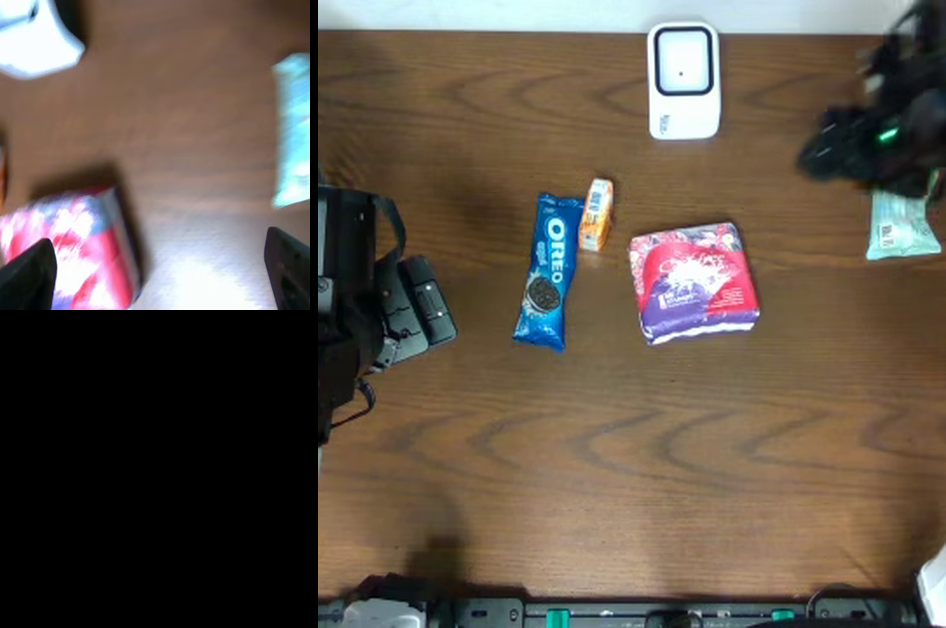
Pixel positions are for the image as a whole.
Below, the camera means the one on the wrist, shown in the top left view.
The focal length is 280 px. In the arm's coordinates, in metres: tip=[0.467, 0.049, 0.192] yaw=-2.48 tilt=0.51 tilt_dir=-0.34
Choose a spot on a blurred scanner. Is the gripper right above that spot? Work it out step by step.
Blurred scanner: at (21, 30)
Going straight down, the gripper lands at: (209, 188)
Error right in the picture ≈ -0.171 m
Error up in the picture ≈ 0.152 m
Picture right, in the arm's axes = (cos(yaw), sin(yaw)) = (cos(-2.48), sin(-2.48)) = (-0.789, -0.614)
Picture up, in the arm's axes = (-sin(yaw), cos(yaw)) = (0.614, -0.789)
Move = error right × picture right + error up × picture up = -0.171 × (-0.789, -0.614) + 0.152 × (0.614, -0.789) = (0.228, -0.015) m
New position = tip + move = (0.467, 0.049) + (0.228, -0.015) = (0.695, 0.034) m
Length of the move = √(0.228² + (-0.015)²) = 0.228 m
Lined up (within 0.02 m)? 0.228 ≥ 0.02, so no
